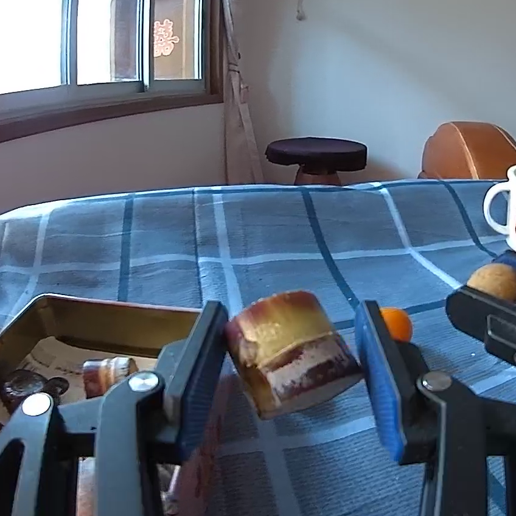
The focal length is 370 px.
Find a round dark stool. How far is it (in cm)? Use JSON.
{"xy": [319, 158], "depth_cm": 204.2}
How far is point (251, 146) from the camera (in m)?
2.42
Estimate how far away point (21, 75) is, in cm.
99.9
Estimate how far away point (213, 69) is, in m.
2.18
